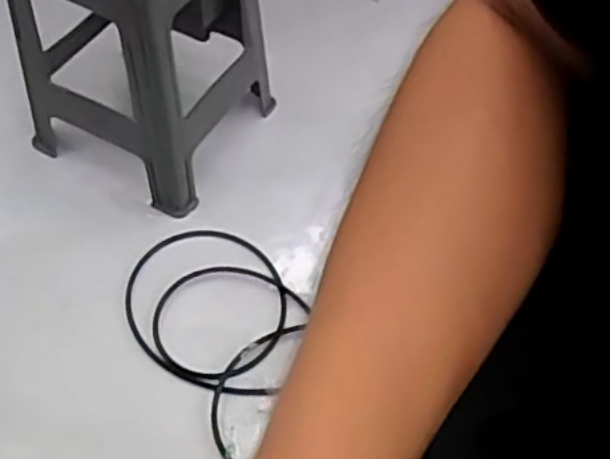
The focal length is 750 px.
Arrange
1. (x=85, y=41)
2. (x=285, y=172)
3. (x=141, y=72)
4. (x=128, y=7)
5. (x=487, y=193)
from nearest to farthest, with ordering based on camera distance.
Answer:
(x=487, y=193)
(x=128, y=7)
(x=141, y=72)
(x=85, y=41)
(x=285, y=172)

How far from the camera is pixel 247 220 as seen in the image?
6.067 ft

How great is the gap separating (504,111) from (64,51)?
1.644 metres

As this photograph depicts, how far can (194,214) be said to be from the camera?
5.921 ft

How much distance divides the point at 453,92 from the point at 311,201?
1.656m

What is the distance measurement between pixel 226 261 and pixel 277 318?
0.650 feet

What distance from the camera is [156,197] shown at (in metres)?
1.771

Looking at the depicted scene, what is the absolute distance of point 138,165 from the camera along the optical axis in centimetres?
182.2

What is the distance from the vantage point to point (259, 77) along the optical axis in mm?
1979

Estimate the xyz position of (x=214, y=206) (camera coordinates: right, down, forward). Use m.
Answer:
(-0.224, -0.056, 1.836)

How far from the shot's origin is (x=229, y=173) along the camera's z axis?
75.38 inches

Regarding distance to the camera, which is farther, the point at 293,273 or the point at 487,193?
the point at 293,273

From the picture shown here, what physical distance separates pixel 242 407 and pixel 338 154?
2.847 feet

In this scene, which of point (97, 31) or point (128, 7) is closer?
point (128, 7)

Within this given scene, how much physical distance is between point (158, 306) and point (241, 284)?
0.627 ft

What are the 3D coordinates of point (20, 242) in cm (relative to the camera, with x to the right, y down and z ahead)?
(-65.7, 3.1, 169.0)

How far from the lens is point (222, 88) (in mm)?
1816

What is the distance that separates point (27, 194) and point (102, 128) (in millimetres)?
261

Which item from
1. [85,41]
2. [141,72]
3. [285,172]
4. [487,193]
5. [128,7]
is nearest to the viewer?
[487,193]

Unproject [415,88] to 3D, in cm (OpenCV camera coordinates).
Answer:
(4.6, -5.9, 31.7)

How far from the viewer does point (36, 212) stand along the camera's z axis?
173.6cm

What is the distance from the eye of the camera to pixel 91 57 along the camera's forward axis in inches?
71.41
